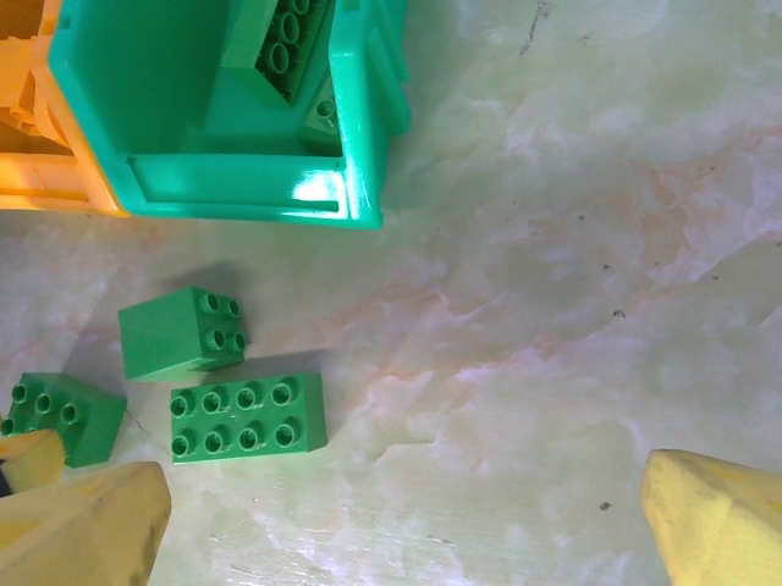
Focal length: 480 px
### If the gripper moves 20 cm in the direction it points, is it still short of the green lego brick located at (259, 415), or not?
no

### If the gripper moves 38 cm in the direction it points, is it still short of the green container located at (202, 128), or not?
no

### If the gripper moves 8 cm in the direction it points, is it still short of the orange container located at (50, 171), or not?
yes

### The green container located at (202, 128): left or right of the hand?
Looks like left.

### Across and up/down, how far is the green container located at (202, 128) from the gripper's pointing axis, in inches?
The alignment correction needed for the green container located at (202, 128) in the tool frame is 4.0 in to the left and 1.9 in up.

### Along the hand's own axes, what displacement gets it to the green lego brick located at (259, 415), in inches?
Move the gripper 2.2 in to the left, 2.1 in down and 3.4 in forward.

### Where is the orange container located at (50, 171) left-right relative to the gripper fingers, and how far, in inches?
About 6.2 in to the left.

